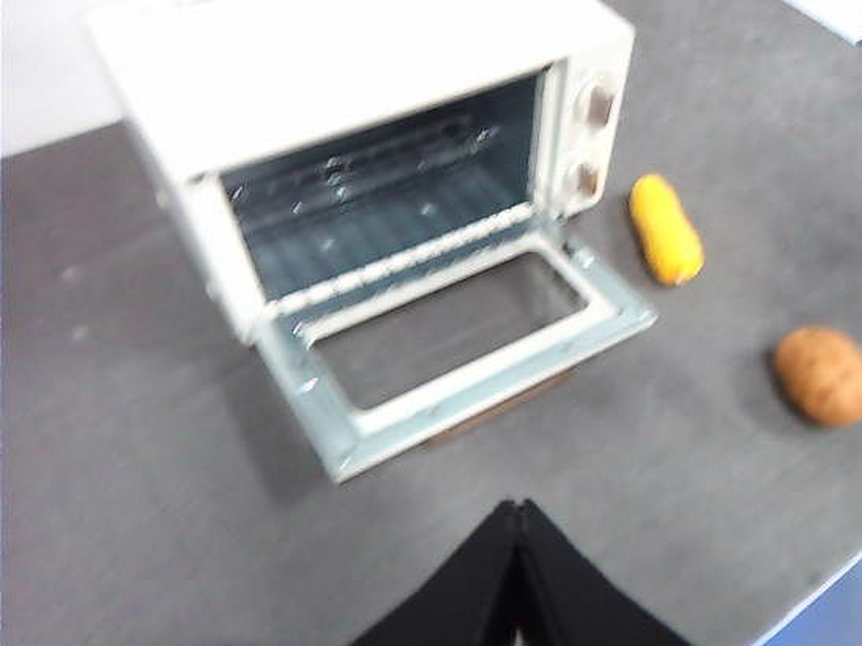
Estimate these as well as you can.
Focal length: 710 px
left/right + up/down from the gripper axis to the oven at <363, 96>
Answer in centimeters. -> It's 10.4 cm left and 8.0 cm up in the gripper's frame.
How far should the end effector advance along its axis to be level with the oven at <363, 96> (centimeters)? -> 41.2 cm in the pointing direction.
